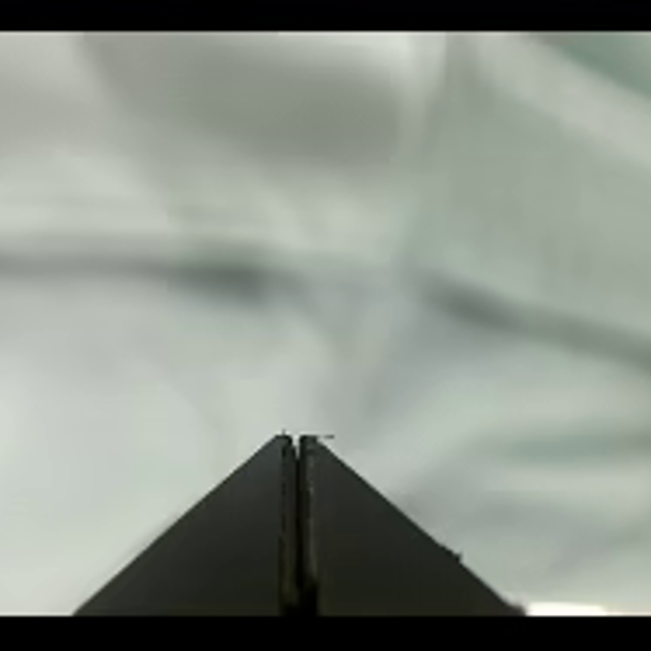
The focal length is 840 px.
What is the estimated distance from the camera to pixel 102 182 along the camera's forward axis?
19.5 centimetres

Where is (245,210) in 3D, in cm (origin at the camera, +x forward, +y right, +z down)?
(23.9, -2.3, -3.3)

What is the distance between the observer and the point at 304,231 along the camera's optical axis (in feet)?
0.866

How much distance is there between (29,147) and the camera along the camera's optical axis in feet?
0.582

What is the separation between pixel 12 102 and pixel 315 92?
0.344 feet

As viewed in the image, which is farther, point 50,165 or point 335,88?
point 335,88

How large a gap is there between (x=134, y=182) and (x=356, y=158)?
9.6 centimetres

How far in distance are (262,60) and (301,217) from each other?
5.1cm

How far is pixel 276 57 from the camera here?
235 millimetres

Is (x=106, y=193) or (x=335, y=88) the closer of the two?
(x=106, y=193)

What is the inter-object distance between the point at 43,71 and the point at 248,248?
8.4 centimetres

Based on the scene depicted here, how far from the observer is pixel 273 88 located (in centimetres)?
23.7

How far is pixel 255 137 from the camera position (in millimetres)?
235

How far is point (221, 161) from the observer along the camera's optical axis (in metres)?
0.226

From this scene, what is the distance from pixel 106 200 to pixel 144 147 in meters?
0.016

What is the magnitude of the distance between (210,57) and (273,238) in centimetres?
5.9

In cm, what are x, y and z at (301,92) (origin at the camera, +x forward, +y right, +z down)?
(24.8, -0.7, -6.9)

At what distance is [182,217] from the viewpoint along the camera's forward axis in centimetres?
22.0

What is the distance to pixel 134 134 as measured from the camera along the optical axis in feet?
0.652

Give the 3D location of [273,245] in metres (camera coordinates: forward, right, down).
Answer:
(0.253, -0.016, -0.024)
